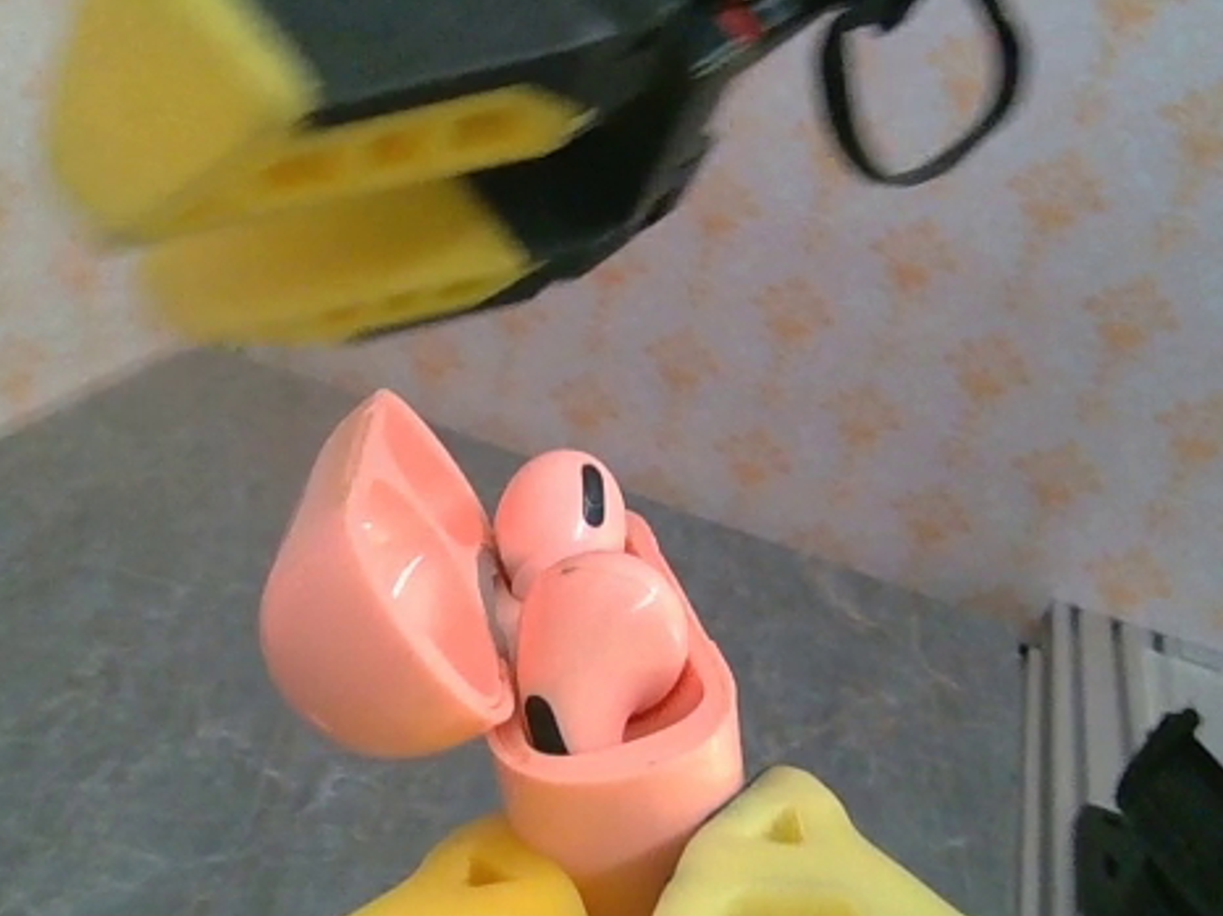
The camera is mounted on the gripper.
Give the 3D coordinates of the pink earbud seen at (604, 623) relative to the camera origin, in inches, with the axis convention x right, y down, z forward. (0.0, 0.5, 3.3)
